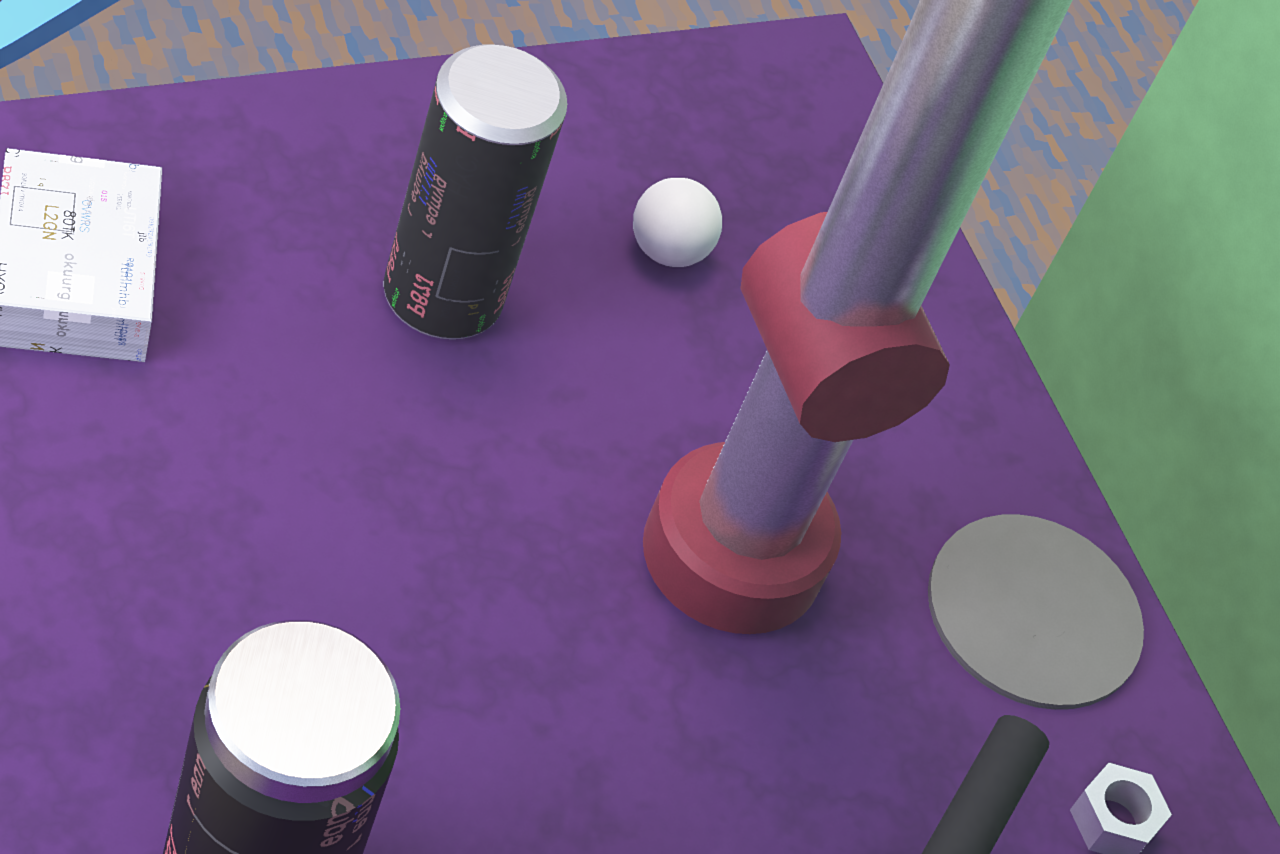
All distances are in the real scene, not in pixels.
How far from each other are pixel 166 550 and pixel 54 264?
0.130 m

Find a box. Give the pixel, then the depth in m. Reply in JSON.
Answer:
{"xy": [77, 254], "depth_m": 1.122}

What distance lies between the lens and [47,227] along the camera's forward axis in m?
1.127

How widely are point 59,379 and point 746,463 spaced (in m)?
0.284

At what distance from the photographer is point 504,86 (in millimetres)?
1090

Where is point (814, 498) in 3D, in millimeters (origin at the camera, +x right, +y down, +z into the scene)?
(69, 28, 1080)

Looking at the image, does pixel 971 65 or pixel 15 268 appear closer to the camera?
pixel 971 65

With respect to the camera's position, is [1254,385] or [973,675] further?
[1254,385]

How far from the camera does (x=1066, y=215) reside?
2.292 metres

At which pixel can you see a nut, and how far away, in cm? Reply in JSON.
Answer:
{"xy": [1127, 794], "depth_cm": 111.5}

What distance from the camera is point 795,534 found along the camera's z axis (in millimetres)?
1099

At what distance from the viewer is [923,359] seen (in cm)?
99.9

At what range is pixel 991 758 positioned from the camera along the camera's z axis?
3.392 feet

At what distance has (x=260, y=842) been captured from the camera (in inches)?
35.46

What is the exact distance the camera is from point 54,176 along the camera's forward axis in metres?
1.144

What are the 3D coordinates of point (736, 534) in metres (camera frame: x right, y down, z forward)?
(0.039, 0.043, 1.098)

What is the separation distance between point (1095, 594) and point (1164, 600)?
1.455 feet

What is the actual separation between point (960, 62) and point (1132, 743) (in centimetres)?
37.2

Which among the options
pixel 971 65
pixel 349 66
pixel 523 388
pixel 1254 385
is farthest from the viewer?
pixel 1254 385
